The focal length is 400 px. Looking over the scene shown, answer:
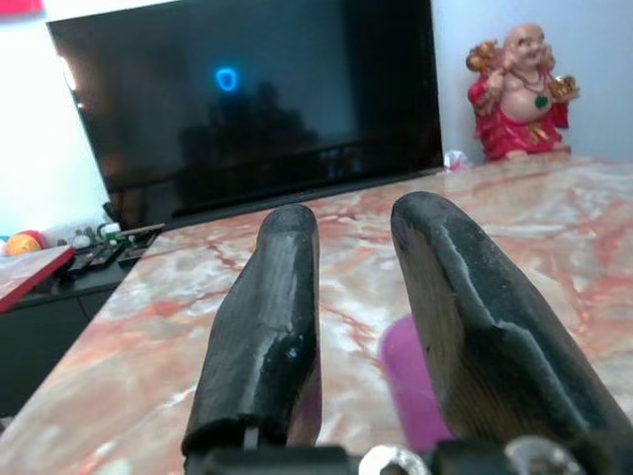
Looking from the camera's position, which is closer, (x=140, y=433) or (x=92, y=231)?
(x=140, y=433)

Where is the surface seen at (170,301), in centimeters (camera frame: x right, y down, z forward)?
(-17.9, 8.5, 50.1)

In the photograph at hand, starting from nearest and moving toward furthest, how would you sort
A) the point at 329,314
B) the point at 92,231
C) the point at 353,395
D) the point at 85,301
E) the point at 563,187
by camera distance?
the point at 353,395
the point at 329,314
the point at 563,187
the point at 85,301
the point at 92,231

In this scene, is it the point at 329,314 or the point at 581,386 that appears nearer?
the point at 581,386

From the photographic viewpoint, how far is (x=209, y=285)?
1.718ft

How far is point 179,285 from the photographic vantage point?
1.779 feet

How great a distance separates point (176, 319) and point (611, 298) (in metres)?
0.433

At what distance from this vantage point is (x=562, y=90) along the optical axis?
1.217m

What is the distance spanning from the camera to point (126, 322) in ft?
1.548

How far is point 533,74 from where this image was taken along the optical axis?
4.006 ft

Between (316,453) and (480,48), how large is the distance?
1427 millimetres

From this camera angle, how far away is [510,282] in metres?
0.065

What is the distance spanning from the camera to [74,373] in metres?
0.389

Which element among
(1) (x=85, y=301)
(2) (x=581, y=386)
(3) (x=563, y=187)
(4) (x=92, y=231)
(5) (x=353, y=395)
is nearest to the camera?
(2) (x=581, y=386)

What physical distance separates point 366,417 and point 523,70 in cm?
129.0

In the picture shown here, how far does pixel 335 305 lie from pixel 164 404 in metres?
0.182

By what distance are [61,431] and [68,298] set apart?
81.6 centimetres

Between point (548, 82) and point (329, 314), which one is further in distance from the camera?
point (548, 82)

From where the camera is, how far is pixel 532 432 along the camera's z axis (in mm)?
62

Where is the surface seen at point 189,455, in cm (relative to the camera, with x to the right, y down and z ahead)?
(-1.9, 3.4, 6.1)

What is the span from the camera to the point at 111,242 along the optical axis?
1.353 m

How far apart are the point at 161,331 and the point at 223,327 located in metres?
0.409

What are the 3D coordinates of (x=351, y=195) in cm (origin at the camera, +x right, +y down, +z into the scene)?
(7.7, -7.7, 82.3)
